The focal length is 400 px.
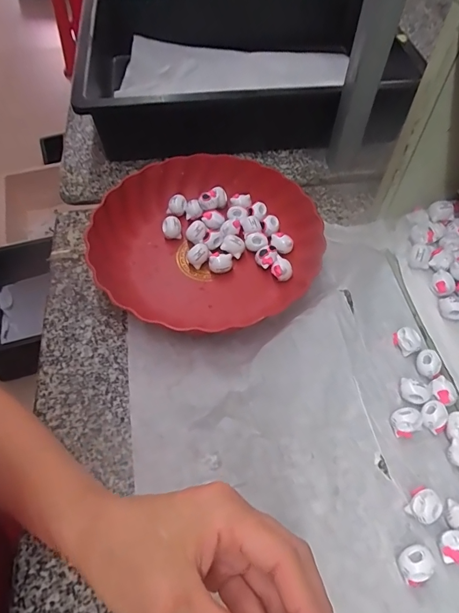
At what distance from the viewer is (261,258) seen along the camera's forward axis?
1.455 feet

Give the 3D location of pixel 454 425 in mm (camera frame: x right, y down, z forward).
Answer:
(195, 103, 346)

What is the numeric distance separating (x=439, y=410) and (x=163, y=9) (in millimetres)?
713

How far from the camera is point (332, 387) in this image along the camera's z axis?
37.6cm

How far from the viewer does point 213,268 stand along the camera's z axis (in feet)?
1.466

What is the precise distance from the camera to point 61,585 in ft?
0.970

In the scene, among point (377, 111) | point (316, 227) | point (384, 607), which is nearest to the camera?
point (384, 607)

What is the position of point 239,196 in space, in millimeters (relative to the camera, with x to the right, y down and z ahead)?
(12, -136, 496)

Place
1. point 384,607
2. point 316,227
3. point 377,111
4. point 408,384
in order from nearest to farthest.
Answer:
point 384,607 < point 408,384 < point 316,227 < point 377,111

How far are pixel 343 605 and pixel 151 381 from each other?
0.750 feet

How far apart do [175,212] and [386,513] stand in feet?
1.247

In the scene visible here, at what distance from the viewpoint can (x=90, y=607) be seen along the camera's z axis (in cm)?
28.9

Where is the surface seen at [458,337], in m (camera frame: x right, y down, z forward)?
(0.222, 0.030, 0.388)

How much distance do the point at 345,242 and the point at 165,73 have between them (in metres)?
0.425

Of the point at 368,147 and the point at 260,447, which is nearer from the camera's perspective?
the point at 260,447

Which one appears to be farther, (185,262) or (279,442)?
(185,262)

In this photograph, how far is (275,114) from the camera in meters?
0.657

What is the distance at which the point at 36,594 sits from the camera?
29.2cm

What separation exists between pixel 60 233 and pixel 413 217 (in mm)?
417

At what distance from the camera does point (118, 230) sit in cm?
46.1

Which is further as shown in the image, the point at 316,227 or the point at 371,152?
the point at 371,152

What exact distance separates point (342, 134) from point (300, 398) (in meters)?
0.342

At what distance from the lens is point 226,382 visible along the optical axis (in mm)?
368
